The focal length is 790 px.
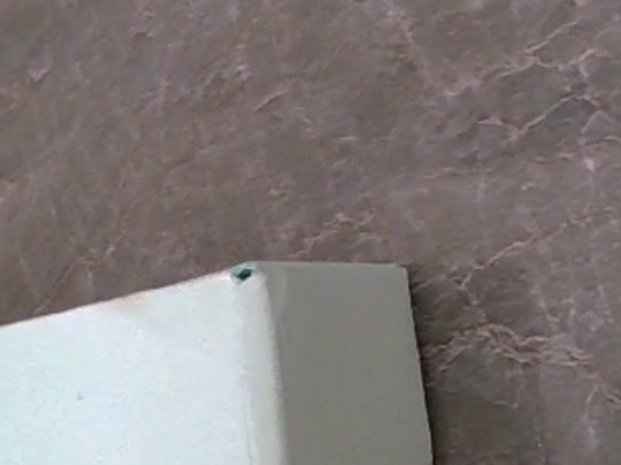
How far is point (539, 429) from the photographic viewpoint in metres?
0.137

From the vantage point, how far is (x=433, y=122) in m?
0.155

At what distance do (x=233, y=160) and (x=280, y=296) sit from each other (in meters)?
0.074

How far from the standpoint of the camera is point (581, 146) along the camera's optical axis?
0.437 feet

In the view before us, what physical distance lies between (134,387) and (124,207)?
87 mm

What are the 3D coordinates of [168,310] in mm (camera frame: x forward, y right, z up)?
(144, -25, -14)

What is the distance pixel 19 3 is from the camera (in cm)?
27.1

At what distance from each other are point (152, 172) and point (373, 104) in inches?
3.03

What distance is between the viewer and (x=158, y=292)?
146 millimetres

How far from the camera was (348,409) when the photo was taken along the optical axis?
136 millimetres

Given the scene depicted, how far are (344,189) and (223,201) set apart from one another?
0.040 m

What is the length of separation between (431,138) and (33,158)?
0.155m

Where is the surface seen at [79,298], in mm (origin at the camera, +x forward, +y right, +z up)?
(242, -68, -20)

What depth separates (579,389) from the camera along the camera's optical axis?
132mm

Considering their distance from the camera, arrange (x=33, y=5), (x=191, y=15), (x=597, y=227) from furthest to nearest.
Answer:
(x=33, y=5) → (x=191, y=15) → (x=597, y=227)

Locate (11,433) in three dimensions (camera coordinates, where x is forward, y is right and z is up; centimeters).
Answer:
(18.2, -6.7, -4.5)

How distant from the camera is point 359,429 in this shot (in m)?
0.137

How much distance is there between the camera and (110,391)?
156 mm

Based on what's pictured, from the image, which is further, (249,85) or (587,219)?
(249,85)

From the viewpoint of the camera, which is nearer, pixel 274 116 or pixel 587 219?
pixel 587 219

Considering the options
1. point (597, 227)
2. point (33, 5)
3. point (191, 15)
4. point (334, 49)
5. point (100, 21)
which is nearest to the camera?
point (597, 227)

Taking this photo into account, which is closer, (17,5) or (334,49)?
(334,49)

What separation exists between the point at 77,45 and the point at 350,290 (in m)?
0.145
